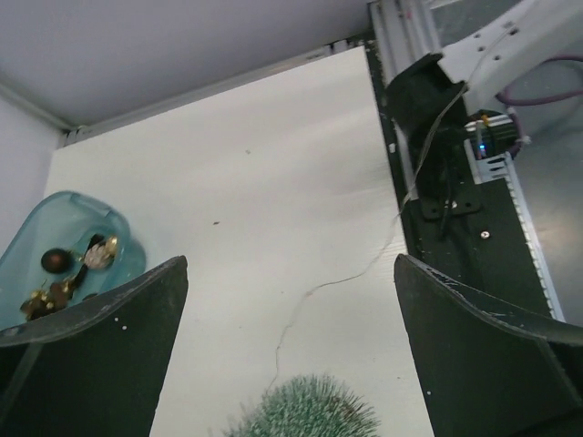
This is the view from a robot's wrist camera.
Of the point at (368, 85) and the point at (122, 128), the one nearer the lens is the point at (368, 85).
Seen from the camera, the point at (331, 301) lies at a depth of 47.4 cm.
Along the camera's viewing axis, the point at (124, 350) is 9.4 cm out.
Of the point at (59, 59) and the point at (350, 111), nearest the camera position is the point at (350, 111).
In camera coordinates, the point at (332, 207) has a depth of 52.1 cm.
Going straight from the point at (331, 301) to the point at (122, 128) covers 57.8 cm.
